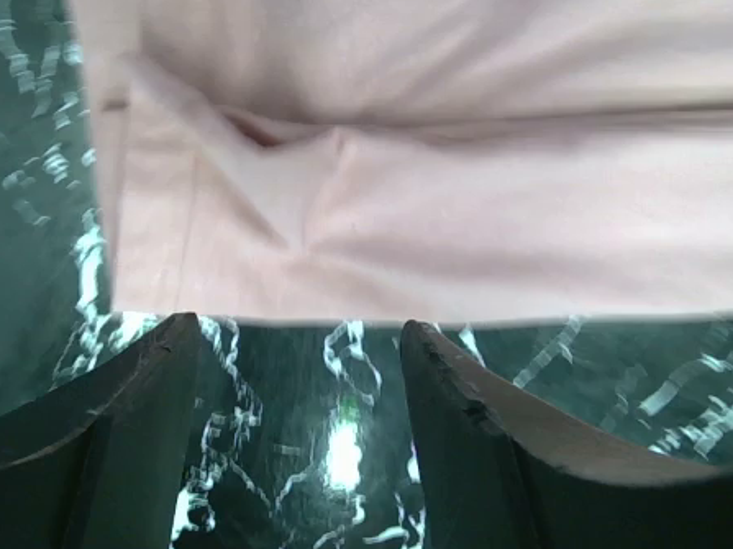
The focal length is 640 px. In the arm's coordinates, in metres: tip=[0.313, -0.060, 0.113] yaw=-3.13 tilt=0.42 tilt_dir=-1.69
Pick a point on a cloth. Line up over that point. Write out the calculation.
Cloth: pixel (497, 89)
Spot straight below the gripper: (289, 198)
Gap right in the picture ≈ 0.077 m
Gap up in the picture ≈ 0.036 m
Picture right, in the arm's axes = (cos(yaw), sin(yaw)) = (cos(-3.13), sin(-3.13)) = (-1.000, -0.012)
Picture up, in the arm's axes = (-sin(yaw), cos(yaw)) = (0.012, -1.000)
Move = gap right × picture right + gap up × picture up = 0.077 × (-1.000, -0.012) + 0.036 × (0.012, -1.000) = (-0.077, -0.037) m
Goal = tip + move = (0.313, -0.060) + (-0.077, -0.037) = (0.236, -0.097) m
Length of the move = √((-0.077)² + (-0.037)²) = 0.085 m
Already lined up (within 0.02 m)? 0.085 ≥ 0.02, so no
